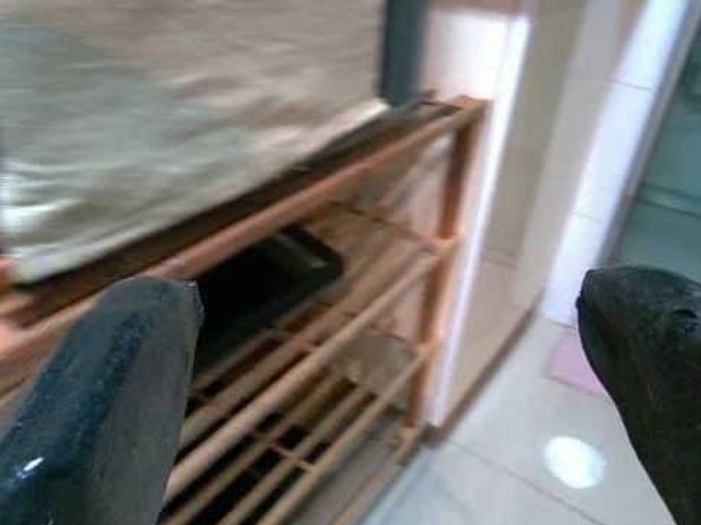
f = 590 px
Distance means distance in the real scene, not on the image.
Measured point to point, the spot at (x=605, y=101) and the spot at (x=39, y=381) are 1151 mm apart.
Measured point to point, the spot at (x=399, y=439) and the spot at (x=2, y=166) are 783 mm apart.
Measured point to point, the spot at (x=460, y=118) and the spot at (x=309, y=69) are 275 mm apart.
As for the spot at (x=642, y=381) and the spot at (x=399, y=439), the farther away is the spot at (x=399, y=439).
